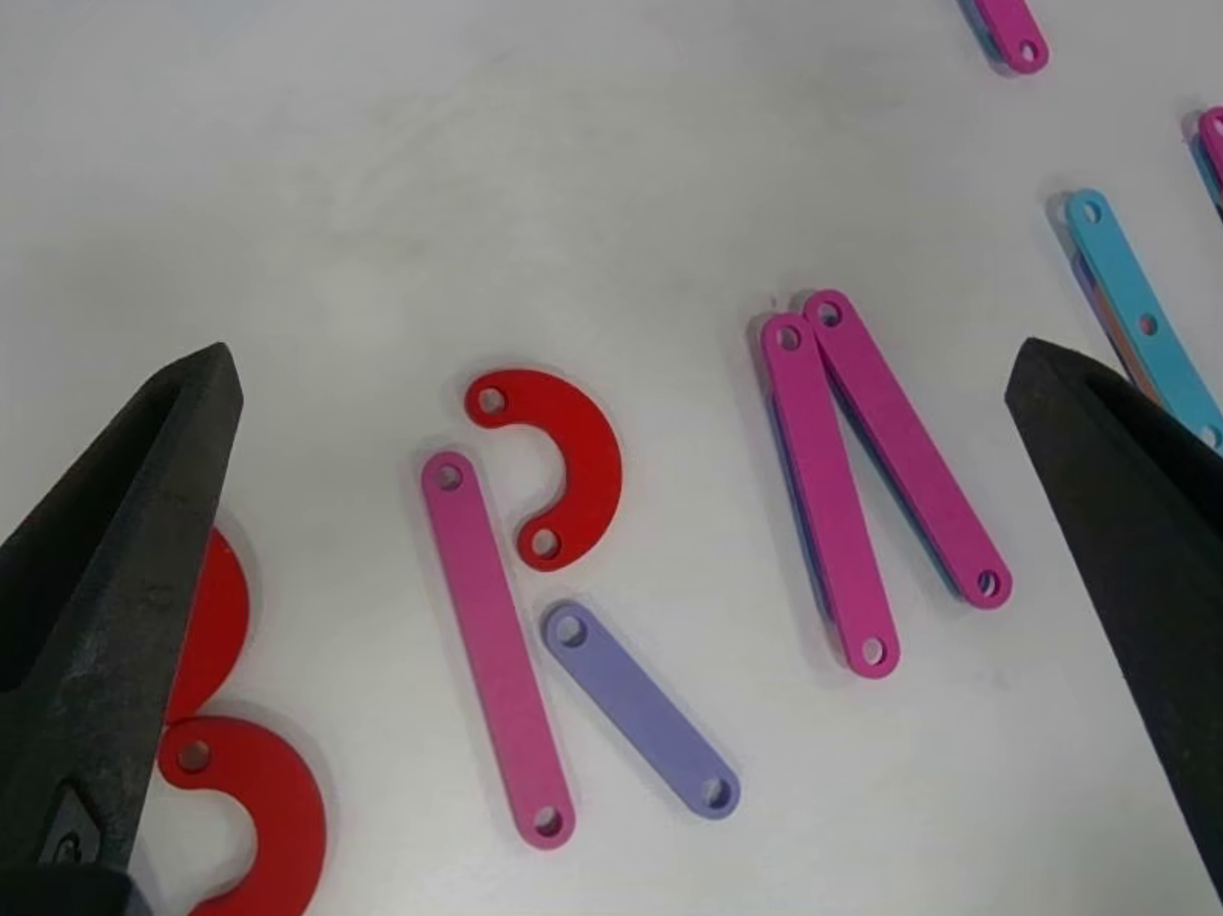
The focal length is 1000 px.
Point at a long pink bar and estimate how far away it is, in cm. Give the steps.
Pixel: (896, 434)
Opposite edges: (814, 293), (997, 605)
Size in pixels = √((997 - 814)² + (605 - 293)²) = 362 px
Actual size ≈ 13.0 cm
Depth = focal length · actual size / size in pixels = 1000 · 13.0 / 362 = 35.9 cm
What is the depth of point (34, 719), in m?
0.073
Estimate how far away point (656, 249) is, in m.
0.362
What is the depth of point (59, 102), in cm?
32.4
